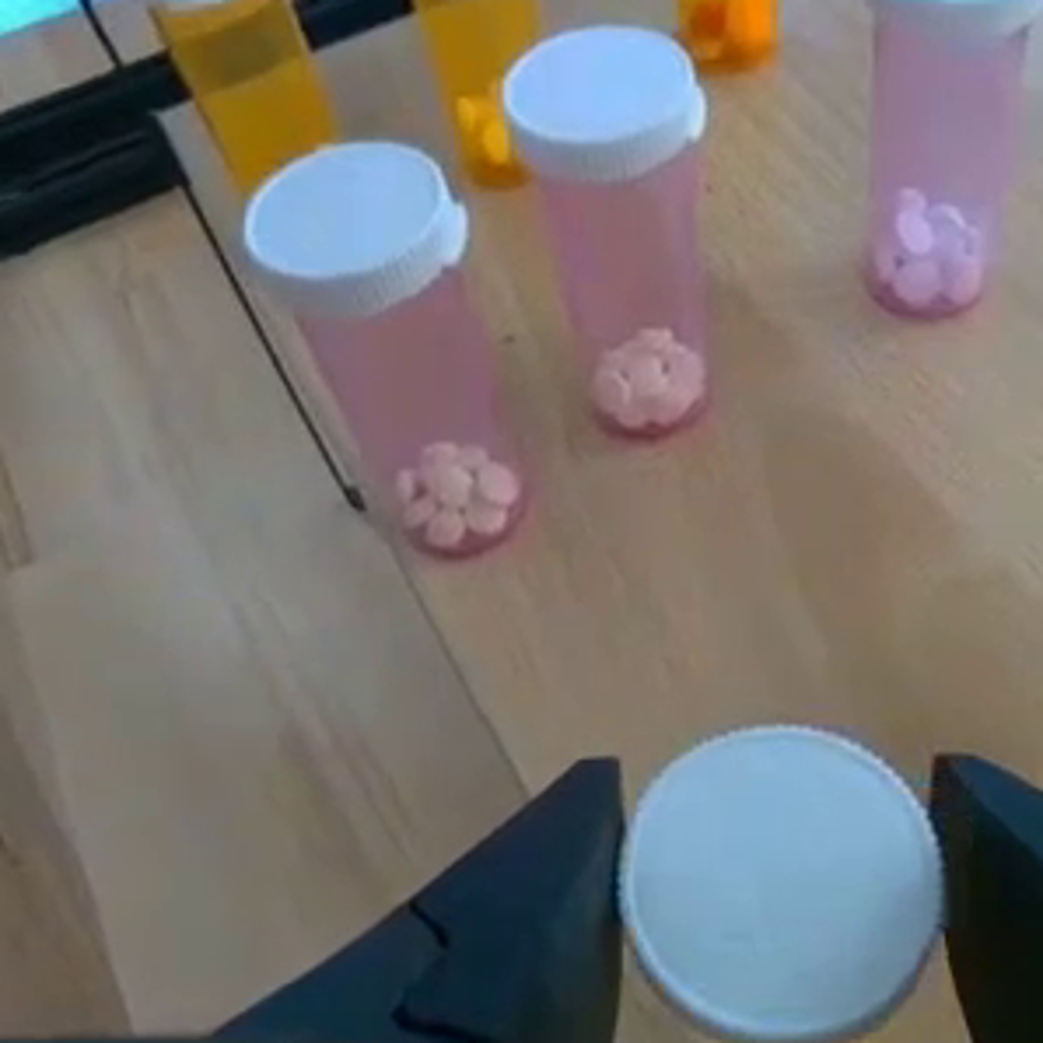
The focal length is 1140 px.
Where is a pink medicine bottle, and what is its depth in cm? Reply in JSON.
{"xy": [957, 180], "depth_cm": 18.7}
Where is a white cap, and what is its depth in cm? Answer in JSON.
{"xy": [785, 869], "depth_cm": 8.9}
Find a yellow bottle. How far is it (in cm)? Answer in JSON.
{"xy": [250, 103], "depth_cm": 20.5}
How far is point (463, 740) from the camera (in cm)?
33.8
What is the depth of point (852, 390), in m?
0.201
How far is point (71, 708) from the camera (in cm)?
35.4
